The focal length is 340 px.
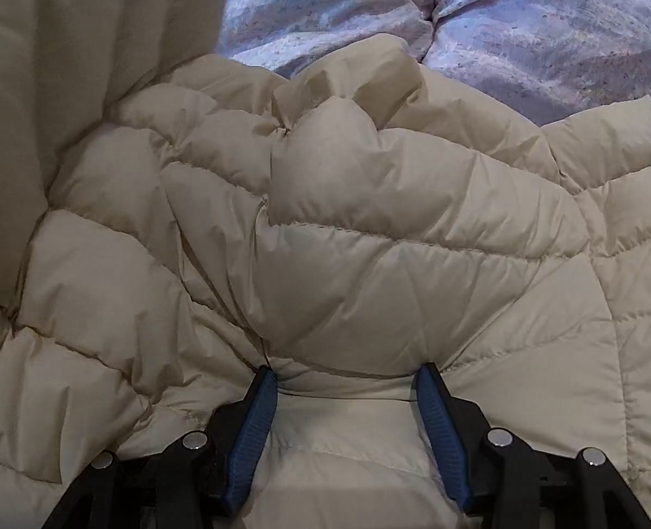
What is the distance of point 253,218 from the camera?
4.20 inches

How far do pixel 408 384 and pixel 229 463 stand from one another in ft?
0.218

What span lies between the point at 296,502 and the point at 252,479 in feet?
0.047

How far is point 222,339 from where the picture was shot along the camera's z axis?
0.353 feet

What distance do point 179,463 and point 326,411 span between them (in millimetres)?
53

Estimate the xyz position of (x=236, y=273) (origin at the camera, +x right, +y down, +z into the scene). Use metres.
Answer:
(-0.028, 0.003, 0.104)

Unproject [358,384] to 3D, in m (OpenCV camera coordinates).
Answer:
(0.011, 0.040, 0.107)

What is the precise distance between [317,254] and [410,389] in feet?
0.184

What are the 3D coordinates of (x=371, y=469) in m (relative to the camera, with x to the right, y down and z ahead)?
(0.012, 0.058, 0.082)

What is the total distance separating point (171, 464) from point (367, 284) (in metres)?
0.073

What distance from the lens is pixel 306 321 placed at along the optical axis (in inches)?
3.99

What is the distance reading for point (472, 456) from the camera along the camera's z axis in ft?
0.209

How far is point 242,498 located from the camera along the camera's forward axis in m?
0.064

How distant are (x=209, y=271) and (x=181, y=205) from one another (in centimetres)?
2.5

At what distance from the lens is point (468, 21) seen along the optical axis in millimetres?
259

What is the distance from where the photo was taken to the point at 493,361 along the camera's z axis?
0.343 ft

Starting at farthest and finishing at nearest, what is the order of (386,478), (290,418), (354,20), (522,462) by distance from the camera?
(354,20)
(290,418)
(386,478)
(522,462)

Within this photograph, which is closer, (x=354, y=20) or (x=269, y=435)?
(x=269, y=435)

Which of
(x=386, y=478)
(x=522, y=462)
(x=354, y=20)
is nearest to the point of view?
(x=522, y=462)

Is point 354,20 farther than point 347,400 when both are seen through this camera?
Yes

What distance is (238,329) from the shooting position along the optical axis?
11.0 cm

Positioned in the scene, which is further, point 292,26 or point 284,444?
point 292,26

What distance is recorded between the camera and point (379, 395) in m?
0.106
